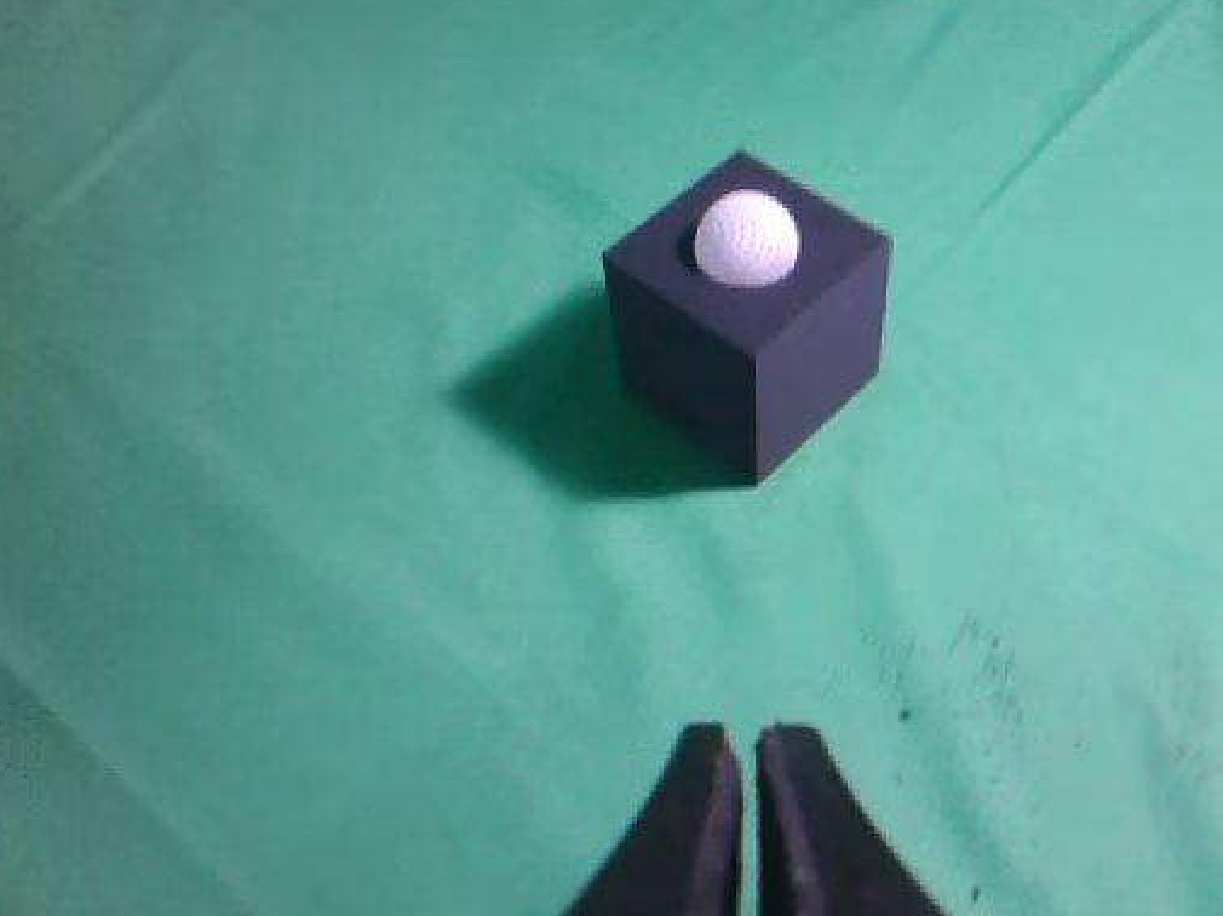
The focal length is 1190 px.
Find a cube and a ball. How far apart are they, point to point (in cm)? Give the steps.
Cube: pixel (749, 328), depth ≈ 43.2 cm
Ball: pixel (744, 241), depth ≈ 44.2 cm
Offset across the image ≈ 3.4 cm
Depth offset = 44.2 - 43.2 = 1.0 cm
Straight-line distance = sqrt(offset across the image^2 + depth offset^2) = sqrt(3.4^2 + 1.0^2) = 3.5 cm
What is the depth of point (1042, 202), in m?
0.588
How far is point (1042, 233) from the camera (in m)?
0.575
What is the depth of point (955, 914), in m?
0.390
